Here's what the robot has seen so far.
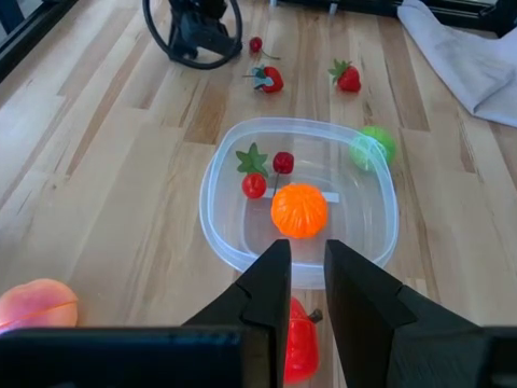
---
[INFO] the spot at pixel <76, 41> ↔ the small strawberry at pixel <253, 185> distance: 36 cm.
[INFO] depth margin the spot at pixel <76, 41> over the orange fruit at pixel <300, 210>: 20 cm.
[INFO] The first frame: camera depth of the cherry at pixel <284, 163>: 36 cm.
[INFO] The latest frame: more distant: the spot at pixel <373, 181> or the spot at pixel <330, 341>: The spot at pixel <373, 181>.
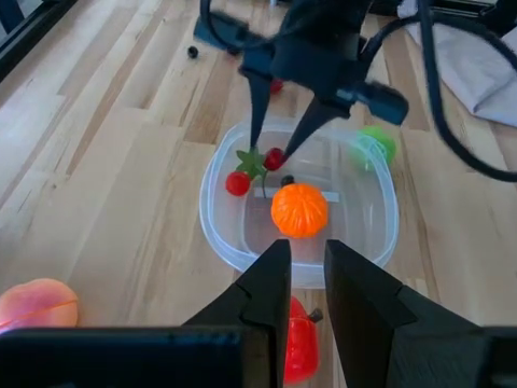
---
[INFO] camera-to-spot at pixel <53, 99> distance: 43 cm.
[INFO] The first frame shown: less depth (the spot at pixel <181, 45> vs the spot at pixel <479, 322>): The spot at pixel <479, 322>.
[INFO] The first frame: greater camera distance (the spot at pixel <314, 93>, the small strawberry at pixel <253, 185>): The spot at pixel <314, 93>.
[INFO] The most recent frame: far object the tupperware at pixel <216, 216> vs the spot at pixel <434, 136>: The spot at pixel <434, 136>.
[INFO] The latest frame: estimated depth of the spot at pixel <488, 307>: 29 cm.
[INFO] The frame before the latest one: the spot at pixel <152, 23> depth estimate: 49 cm.
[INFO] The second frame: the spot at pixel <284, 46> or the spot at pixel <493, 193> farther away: The spot at pixel <493, 193>.
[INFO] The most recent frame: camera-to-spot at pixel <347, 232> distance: 33 cm.
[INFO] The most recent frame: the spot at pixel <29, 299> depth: 26 cm.
